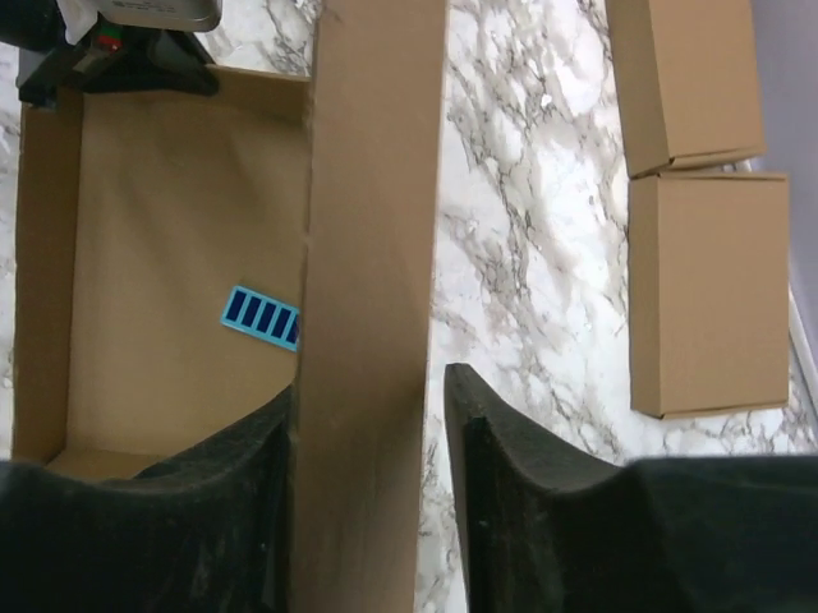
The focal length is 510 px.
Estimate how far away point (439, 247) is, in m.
0.396
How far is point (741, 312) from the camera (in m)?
0.421
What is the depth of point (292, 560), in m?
0.086
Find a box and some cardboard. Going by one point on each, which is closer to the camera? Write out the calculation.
Box: pixel (708, 233), depth ≈ 41.1 cm
Cardboard: pixel (285, 188), depth ≈ 36.0 cm
Compare the depths: 36.0 < 41.1
Closer to the camera: cardboard
